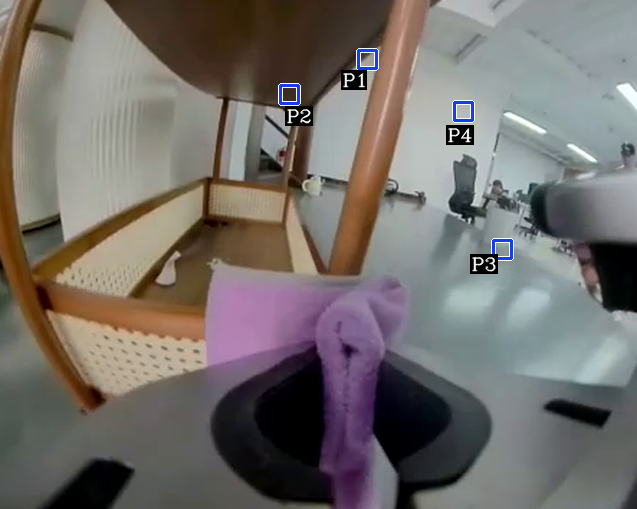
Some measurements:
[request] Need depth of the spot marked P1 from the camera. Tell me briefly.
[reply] Roughly 7.8 ft from the viewpoint.
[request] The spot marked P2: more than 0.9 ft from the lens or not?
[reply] Yes.
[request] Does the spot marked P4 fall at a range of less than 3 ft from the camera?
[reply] No.
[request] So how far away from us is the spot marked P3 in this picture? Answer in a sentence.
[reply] I'd estimate 3.8 ft.
